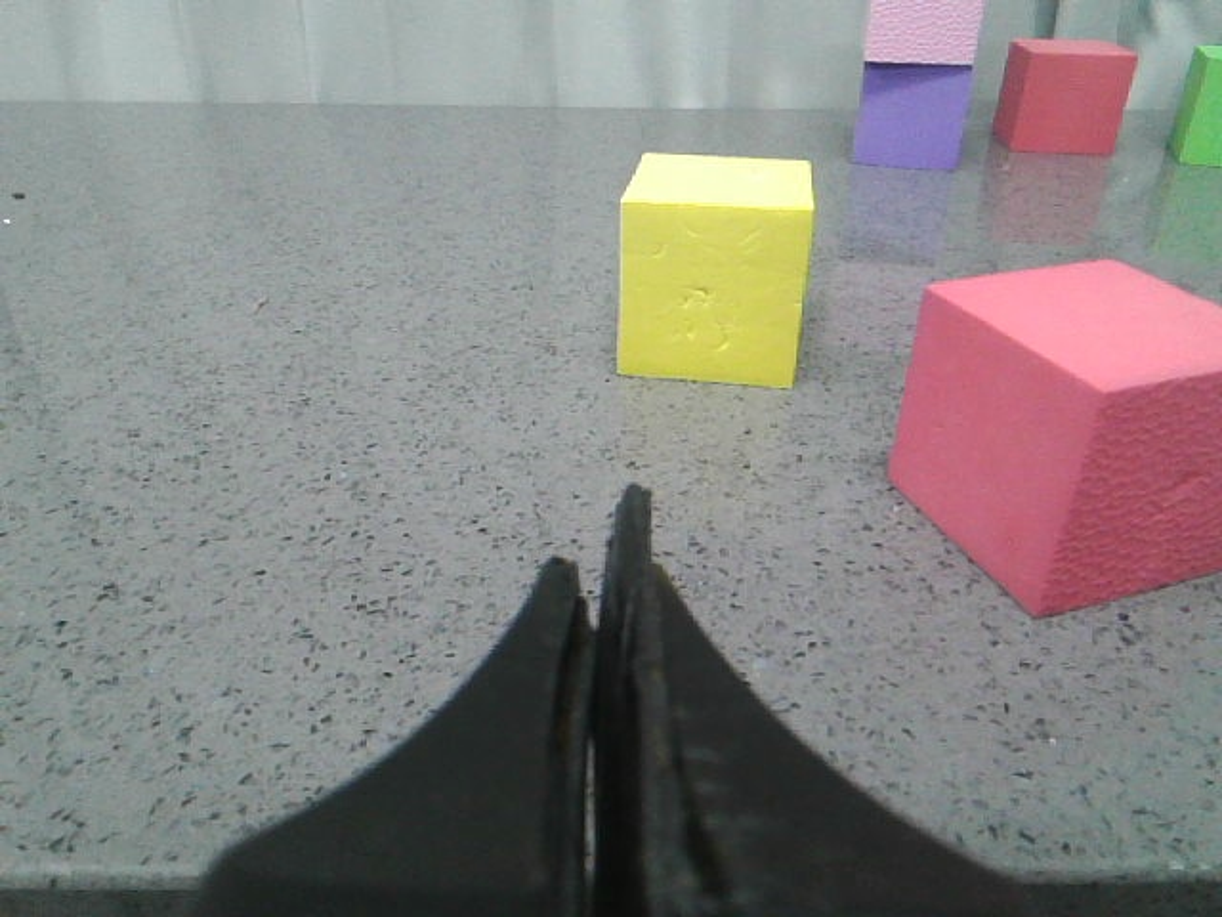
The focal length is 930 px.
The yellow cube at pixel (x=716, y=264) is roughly 6.0 centimetres across.
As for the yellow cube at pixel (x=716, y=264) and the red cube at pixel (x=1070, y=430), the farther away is the yellow cube.
